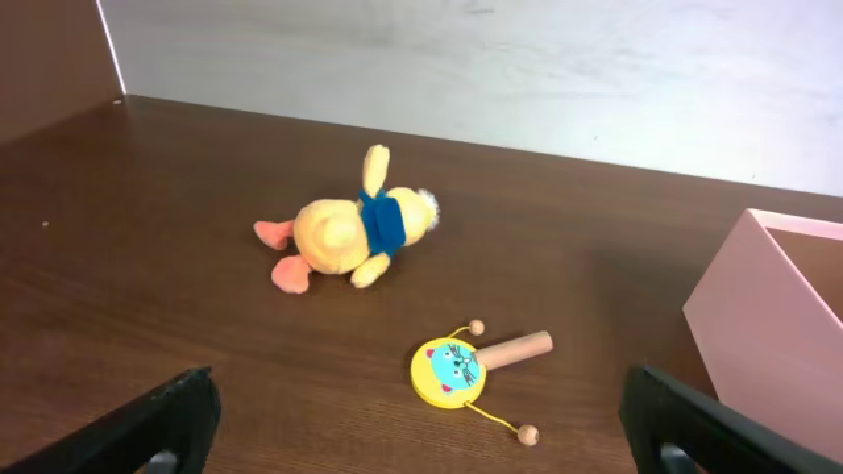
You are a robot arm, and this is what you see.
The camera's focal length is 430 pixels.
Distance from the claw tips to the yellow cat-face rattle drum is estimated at 0.195 m.
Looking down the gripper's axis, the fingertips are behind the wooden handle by 0.157 m.
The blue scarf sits 0.347 m from the camera.
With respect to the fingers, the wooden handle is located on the right.
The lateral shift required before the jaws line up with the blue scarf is 0.032 m to the left.
